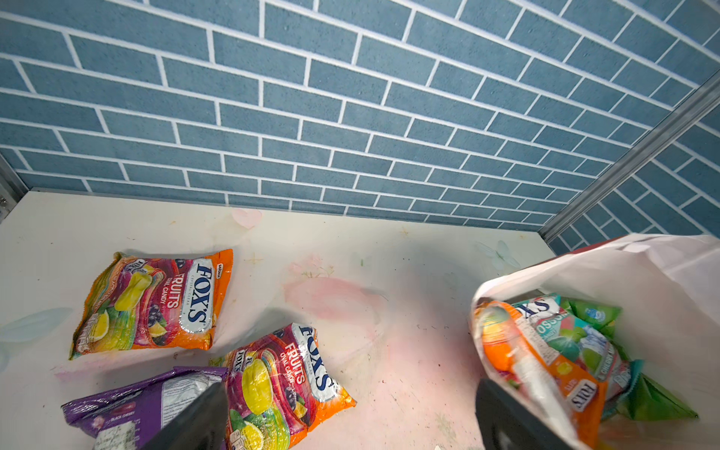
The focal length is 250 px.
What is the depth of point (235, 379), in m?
0.280
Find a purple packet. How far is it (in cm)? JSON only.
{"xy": [121, 416], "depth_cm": 22.2}
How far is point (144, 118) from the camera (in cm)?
37.1
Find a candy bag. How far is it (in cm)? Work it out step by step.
Pixel: (153, 303)
Opposite edges: (149, 258), (152, 347)
Apparent span = sqrt((152 - 149)^2 + (347 - 258)^2) = 89 px
Actual span: about 11.1 cm
Depth = focal length * actual span / apparent span = 250 * 11.1 / 89 = 31.2 cm
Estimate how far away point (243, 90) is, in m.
0.366
